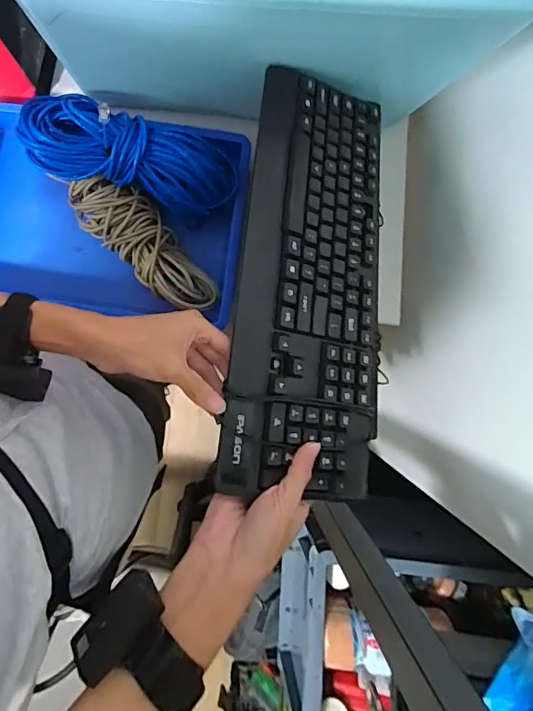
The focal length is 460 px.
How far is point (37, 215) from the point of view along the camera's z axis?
0.647 m

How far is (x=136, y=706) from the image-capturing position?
0.389 m

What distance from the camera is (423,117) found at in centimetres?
70.4

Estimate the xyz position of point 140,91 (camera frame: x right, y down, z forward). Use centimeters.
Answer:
(-18.3, -38.8, 57.5)

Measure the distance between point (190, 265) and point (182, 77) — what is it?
269 mm

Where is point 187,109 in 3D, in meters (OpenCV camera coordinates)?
(-0.123, -0.389, 0.636)

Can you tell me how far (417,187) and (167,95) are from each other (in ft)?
1.457

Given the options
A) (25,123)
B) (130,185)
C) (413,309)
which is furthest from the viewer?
(413,309)

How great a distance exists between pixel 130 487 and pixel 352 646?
0.394m

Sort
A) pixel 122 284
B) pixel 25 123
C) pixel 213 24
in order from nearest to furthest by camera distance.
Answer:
pixel 213 24, pixel 25 123, pixel 122 284

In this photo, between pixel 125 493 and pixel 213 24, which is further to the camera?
pixel 125 493

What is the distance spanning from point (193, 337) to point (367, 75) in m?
0.378

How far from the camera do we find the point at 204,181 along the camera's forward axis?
591mm

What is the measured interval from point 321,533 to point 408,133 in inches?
24.37

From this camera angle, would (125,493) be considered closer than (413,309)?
Yes

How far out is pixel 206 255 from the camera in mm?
671

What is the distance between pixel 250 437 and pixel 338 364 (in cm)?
11.6

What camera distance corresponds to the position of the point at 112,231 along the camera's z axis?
61.0 cm

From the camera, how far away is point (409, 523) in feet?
2.968

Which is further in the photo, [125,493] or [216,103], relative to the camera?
[216,103]

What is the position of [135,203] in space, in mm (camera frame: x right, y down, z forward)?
(-189, -218, 599)

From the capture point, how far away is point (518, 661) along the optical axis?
458 millimetres

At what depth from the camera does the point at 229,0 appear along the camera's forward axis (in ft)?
1.045
